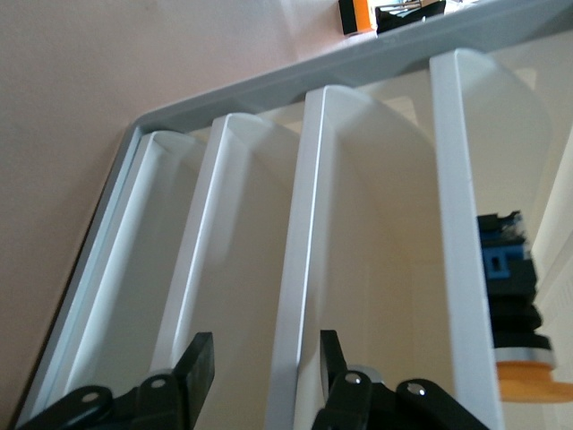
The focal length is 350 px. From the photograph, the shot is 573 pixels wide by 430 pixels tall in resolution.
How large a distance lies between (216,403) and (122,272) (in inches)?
3.95

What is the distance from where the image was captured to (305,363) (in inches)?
5.27

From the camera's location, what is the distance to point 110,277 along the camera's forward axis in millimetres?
212

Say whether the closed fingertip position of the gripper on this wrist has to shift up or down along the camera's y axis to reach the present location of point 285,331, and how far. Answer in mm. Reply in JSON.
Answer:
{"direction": "up", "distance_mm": 18}

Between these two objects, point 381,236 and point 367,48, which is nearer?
point 367,48

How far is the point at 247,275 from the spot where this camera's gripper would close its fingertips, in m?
0.06

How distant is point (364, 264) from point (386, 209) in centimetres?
7.0

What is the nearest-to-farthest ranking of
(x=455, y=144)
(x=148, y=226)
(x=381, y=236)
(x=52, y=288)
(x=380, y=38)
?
(x=455, y=144)
(x=380, y=38)
(x=52, y=288)
(x=148, y=226)
(x=381, y=236)

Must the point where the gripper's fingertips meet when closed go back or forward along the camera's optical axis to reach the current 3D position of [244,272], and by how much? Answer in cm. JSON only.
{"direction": "forward", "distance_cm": 4.7}

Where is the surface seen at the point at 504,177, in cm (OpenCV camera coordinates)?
(14.1, -2.7, 22.5)

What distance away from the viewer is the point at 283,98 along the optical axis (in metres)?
0.21

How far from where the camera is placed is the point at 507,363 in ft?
0.45

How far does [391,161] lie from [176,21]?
0.787 ft

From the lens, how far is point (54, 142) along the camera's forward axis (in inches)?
8.35

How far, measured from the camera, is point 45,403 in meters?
0.18

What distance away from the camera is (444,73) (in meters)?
0.16

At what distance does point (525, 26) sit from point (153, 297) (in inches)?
10.04

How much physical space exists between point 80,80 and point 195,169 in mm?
96

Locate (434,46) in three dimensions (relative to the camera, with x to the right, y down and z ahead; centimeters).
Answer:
(7.1, -8.4, 16.8)

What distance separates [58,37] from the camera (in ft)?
0.72

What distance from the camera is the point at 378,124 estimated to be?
20.4 cm

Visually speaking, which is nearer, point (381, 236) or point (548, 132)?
point (548, 132)

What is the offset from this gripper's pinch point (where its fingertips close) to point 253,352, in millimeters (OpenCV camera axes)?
(-10, 16, 39)

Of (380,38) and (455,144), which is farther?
(380,38)

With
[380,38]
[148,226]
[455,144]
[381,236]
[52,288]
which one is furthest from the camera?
[381,236]

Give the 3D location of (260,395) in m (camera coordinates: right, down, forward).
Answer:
(-0.016, 0.101, 0.198)

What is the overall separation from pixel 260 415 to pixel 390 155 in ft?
0.57
